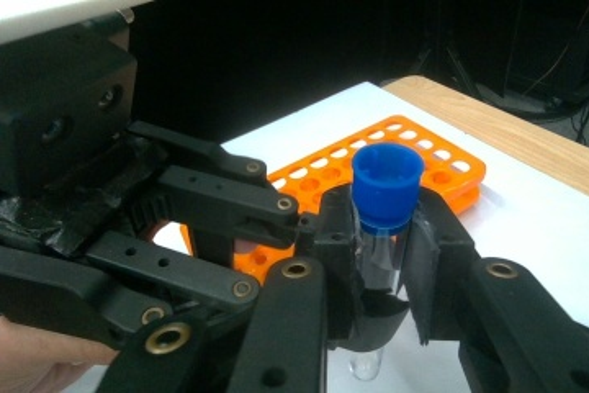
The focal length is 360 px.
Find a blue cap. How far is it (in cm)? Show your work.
Pixel: (388, 164)
Opposite edges: (387, 143), (387, 231)
Span in the image = 231 - 143 = 88 px
Physical span ~ 1.8 cm
Depth = focal length * physical span / span in the image = 360 * 1.8 / 88 = 7.4 cm
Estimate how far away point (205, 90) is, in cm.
95.9
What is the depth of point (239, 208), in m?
0.124
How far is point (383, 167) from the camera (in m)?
0.072
